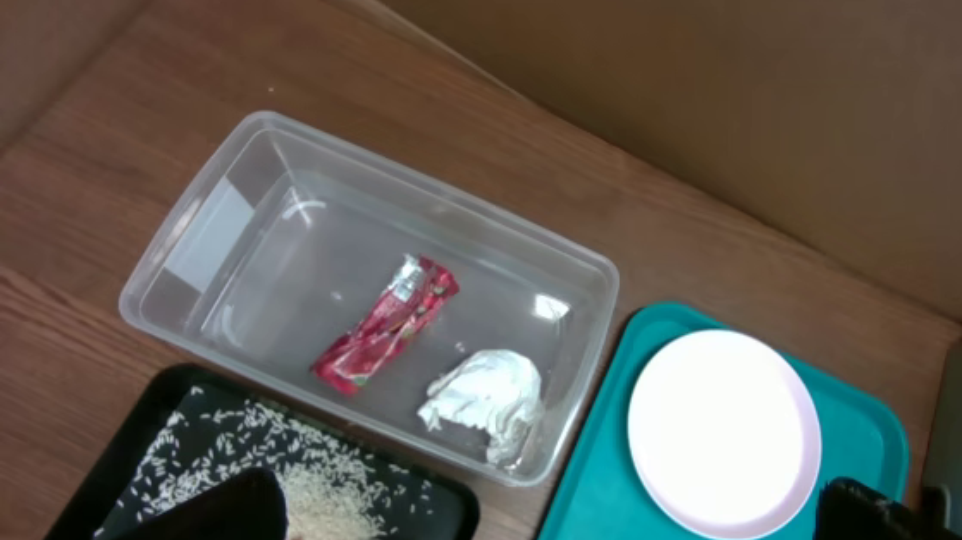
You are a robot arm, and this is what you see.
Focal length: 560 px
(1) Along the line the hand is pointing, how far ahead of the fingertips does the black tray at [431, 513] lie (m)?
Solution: about 0.266 m
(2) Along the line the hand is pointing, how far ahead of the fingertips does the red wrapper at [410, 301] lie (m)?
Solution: about 0.358 m
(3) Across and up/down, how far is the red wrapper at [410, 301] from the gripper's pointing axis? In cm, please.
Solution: left: 12.2 cm, then down: 13.7 cm
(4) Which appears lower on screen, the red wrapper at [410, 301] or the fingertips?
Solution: the fingertips
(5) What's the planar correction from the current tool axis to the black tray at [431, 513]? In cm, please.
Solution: left: 10.1 cm, then down: 28.7 cm
